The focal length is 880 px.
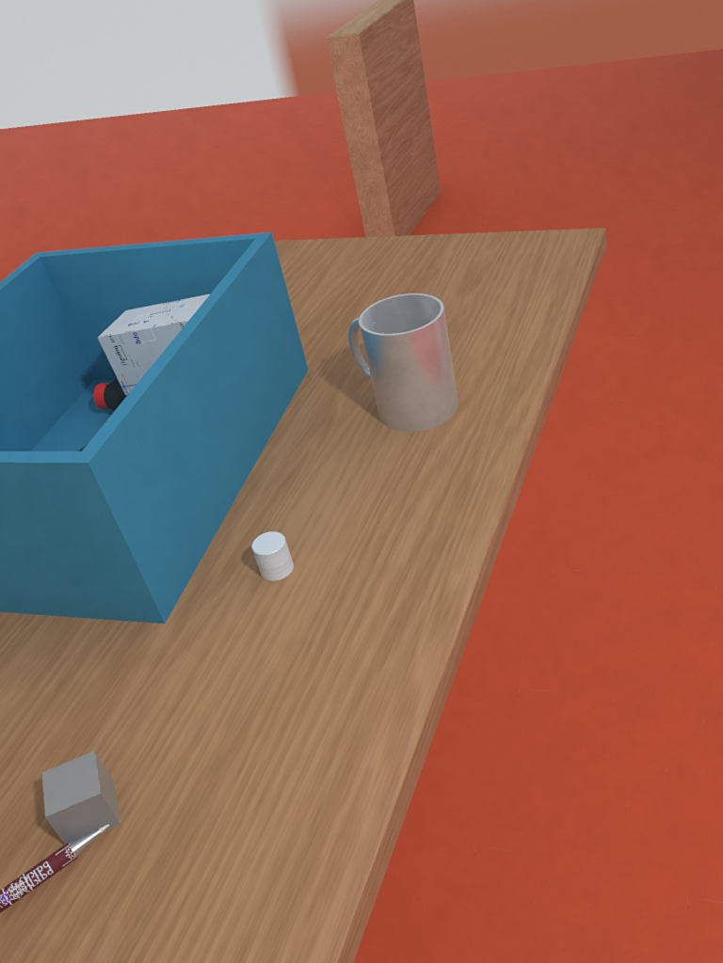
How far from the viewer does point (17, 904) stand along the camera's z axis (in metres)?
0.559

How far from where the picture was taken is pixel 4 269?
3785mm

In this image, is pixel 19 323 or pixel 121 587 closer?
pixel 121 587

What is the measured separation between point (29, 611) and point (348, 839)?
0.381 m

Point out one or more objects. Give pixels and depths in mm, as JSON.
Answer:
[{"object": "block", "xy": [79, 797], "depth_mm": 569}, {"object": "mug", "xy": [407, 360], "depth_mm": 839}]

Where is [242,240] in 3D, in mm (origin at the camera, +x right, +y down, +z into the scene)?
(-126, -255, 930)

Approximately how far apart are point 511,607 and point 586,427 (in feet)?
1.978

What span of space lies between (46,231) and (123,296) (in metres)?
3.421

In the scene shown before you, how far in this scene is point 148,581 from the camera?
2.337 ft

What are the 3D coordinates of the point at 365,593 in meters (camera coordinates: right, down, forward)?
(0.003, 0.092, 0.719)

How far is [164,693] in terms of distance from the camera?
2.217ft

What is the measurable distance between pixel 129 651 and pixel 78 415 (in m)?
0.420

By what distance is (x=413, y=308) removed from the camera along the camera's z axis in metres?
0.893

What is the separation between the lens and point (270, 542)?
74.4 centimetres

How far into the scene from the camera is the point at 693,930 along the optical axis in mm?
1170

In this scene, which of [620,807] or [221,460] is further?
[620,807]

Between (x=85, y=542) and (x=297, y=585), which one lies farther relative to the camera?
(x=297, y=585)

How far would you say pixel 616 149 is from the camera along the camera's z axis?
3.494 metres
